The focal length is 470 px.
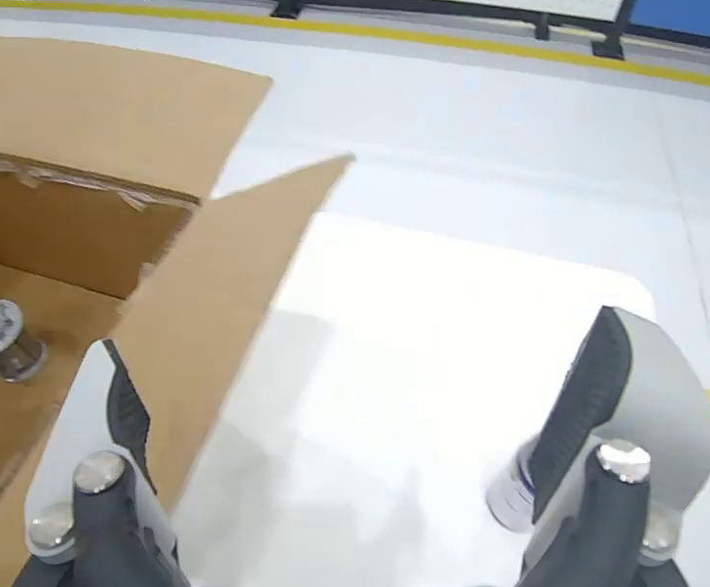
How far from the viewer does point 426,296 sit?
44.8 centimetres

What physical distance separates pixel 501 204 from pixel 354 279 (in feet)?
3.444

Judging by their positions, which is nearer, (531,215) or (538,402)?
(538,402)

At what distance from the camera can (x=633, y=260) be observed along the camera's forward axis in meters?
1.243

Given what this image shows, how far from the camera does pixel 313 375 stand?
406 millimetres

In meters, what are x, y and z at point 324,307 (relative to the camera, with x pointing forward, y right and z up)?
(0.445, -0.029, -0.017)

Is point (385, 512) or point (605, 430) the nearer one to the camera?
point (605, 430)

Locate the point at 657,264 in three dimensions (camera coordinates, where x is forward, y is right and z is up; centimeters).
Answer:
(123.2, 82.4, 7.0)

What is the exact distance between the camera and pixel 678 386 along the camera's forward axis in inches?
3.06

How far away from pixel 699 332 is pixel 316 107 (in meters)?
1.372

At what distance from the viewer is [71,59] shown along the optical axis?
388mm

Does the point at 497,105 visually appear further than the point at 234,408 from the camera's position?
Yes

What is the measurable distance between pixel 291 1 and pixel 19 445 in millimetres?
2250

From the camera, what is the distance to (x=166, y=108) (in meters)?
0.353

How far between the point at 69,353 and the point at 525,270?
0.429 m

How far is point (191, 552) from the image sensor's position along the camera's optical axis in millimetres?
333

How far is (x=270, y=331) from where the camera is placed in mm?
432
